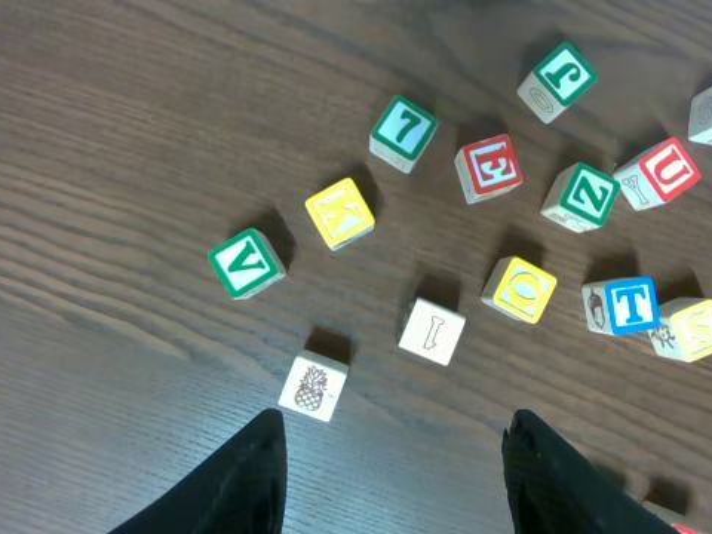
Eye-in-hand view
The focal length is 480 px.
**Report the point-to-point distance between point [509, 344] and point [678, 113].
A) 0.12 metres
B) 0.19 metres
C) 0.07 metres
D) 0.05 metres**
B)

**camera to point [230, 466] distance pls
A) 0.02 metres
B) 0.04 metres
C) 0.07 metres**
C)

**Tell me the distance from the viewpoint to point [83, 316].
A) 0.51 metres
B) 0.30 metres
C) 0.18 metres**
B)

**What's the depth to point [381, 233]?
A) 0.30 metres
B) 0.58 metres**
A)

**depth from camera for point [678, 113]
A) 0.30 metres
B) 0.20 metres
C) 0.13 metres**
A)

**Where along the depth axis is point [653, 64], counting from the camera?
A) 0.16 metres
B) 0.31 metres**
B)

